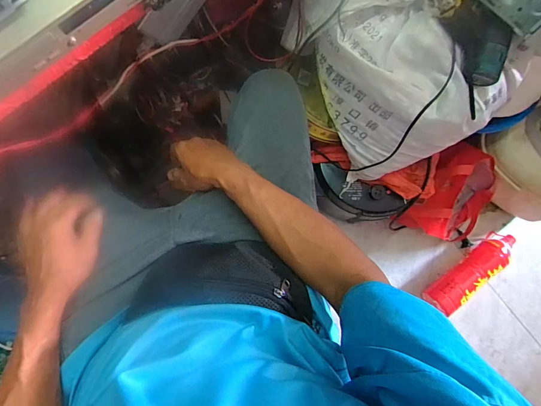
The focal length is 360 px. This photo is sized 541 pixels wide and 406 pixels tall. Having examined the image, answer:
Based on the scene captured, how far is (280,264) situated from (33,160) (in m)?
0.695

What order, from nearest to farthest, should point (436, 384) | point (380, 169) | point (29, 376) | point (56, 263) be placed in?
point (436, 384)
point (29, 376)
point (56, 263)
point (380, 169)

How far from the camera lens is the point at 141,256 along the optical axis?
51.7 cm

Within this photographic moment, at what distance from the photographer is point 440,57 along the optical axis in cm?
56.2

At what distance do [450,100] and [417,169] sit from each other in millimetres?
217

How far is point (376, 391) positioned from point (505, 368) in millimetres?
968

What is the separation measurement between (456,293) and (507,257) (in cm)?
17.3

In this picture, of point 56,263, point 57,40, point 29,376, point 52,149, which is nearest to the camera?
point 57,40

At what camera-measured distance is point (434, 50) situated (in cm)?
55.9

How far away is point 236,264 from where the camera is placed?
45.1cm

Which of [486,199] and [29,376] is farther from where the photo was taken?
[486,199]

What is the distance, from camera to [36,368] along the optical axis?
429 millimetres

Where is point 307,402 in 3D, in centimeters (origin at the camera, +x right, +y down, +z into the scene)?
(3.1, 16.6, 29.8)

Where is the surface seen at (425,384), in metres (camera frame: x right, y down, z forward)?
(0.111, 0.130, 0.255)

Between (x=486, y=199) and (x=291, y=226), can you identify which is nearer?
(x=291, y=226)

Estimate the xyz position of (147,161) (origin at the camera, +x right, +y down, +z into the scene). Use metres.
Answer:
(-0.349, -0.118, 1.012)

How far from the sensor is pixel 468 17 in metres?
0.560

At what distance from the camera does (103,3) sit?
1.201ft

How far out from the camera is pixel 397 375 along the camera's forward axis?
0.911 ft

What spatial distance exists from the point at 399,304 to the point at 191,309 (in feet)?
0.767

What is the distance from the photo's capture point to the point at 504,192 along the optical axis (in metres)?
0.990

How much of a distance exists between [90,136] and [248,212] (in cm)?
62.3

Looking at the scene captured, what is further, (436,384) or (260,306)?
(260,306)
